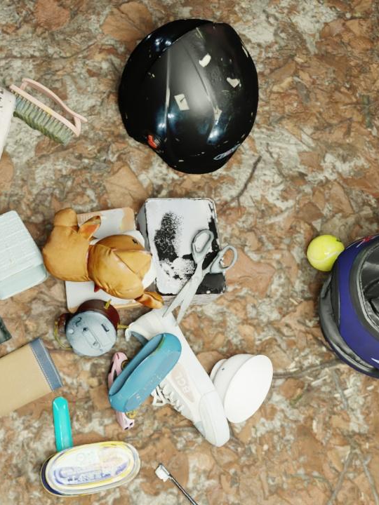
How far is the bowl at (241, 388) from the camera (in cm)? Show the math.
Opposite edges: (240, 353), (240, 422)
True size parallel to the image plane ≈ 11.2 cm
Apparent size = 422 - 353 = 69 px
Focal length ≈ 640 px
Distance from the camera = focal length × true size / apparent size = 640 × 11.2 / 69 = 103.9 cm
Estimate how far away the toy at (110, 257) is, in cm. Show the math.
Opposite edges: (43, 260), (162, 298)
True size parallel to the image plane ≈ 19.1 cm
Apparent size = √((162 - 43)² + (298 - 260)²) = 125 px
Distance from the camera = focal length × true size / apparent size = 640 × 19.1 / 125 = 97.8 cm
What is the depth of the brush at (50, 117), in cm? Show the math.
Opposite edges: (11, 84), (77, 136)
True size parallel to the image plane ≈ 15.2 cm
Apparent size = √((77 - 11)² + (136 - 84)²) = 84 px
Distance from the camera = focal length × true size / apparent size = 640 × 15.2 / 84 = 115.8 cm
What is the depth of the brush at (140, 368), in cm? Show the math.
Opposite edges: (176, 337), (113, 408)
True size parallel to the image plane ≈ 14.3 cm
Apparent size = √((176 - 113)² + (408 - 337)²) = 95 px
Distance from the camera = focal length × true size / apparent size = 640 × 14.3 / 95 = 96.3 cm
